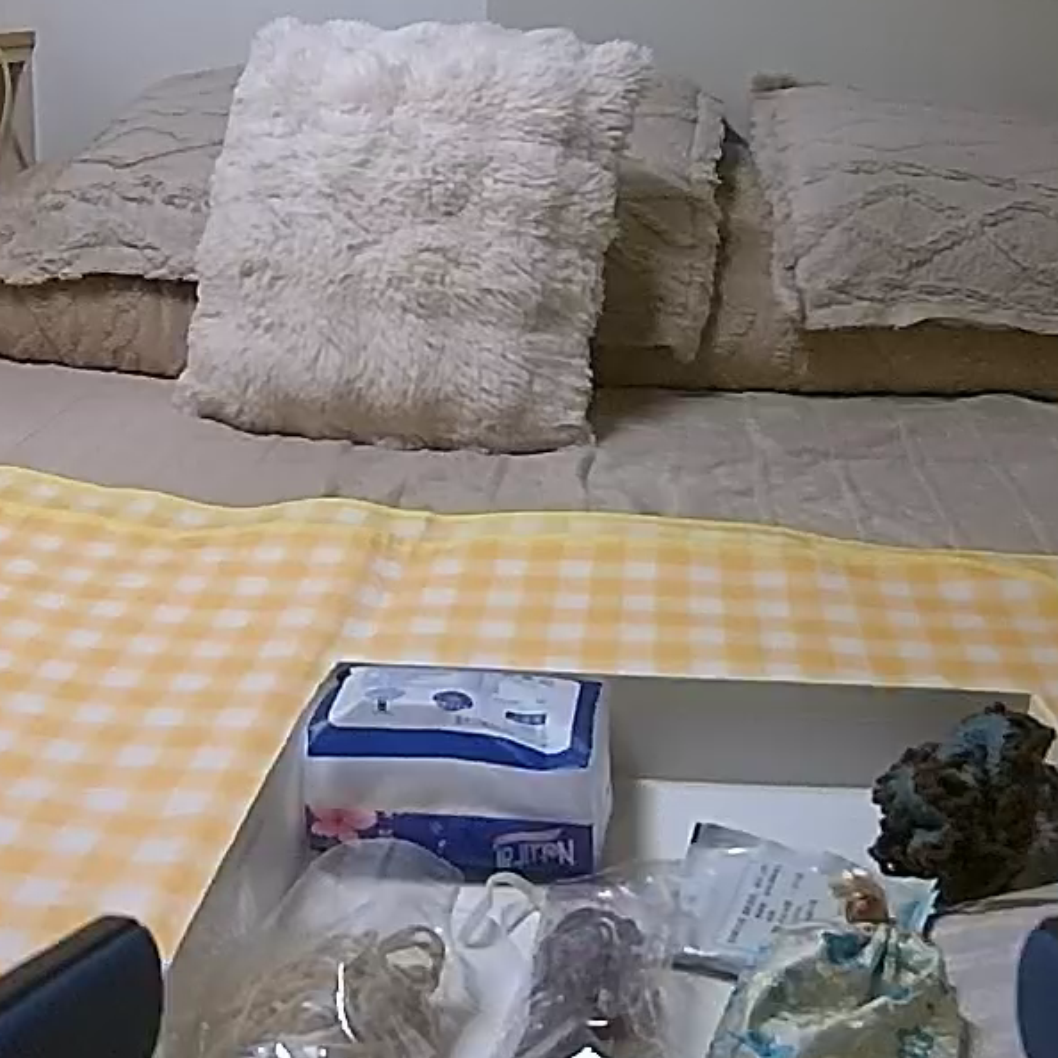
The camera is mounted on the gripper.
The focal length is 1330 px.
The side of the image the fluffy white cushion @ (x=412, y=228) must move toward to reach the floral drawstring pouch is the right.
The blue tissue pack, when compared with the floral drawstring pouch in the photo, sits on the left.
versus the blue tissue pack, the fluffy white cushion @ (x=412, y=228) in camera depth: farther
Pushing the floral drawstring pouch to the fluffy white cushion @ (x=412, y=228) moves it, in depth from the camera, farther
